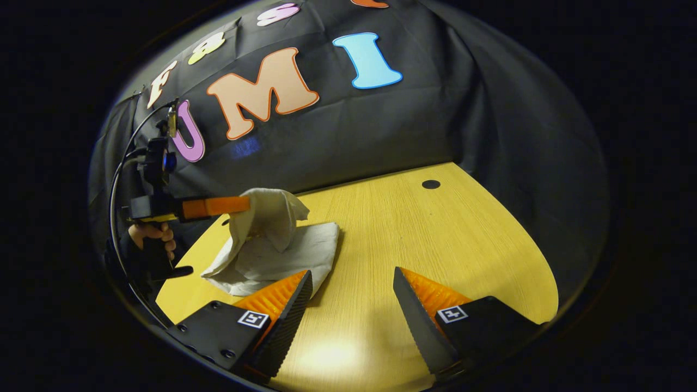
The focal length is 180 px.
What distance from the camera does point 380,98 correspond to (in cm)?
46.1

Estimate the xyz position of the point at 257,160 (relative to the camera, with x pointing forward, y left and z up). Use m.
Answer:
(0.590, 0.355, 0.173)

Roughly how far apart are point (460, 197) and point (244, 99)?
0.77m

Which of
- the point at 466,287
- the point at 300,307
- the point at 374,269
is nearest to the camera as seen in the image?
the point at 300,307

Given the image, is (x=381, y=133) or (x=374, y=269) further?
(x=381, y=133)

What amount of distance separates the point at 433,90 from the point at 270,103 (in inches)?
21.76

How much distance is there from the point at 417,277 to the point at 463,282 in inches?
6.69

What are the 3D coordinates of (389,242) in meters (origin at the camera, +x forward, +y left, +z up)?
(0.346, -0.083, -0.098)

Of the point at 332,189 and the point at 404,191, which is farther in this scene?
the point at 332,189

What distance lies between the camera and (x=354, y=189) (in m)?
0.61

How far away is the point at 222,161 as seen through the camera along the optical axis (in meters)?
0.55

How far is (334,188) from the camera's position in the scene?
0.66m

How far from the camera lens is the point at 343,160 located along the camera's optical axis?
1.962ft

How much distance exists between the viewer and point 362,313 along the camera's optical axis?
0.713ft

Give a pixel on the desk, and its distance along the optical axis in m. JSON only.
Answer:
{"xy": [435, 239], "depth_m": 0.307}

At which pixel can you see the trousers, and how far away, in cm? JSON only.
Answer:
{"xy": [282, 245], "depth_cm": 35.4}

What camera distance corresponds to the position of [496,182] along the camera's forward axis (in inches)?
20.22

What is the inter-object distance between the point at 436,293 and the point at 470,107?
69.6cm

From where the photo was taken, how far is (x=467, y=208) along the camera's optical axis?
34.5 cm
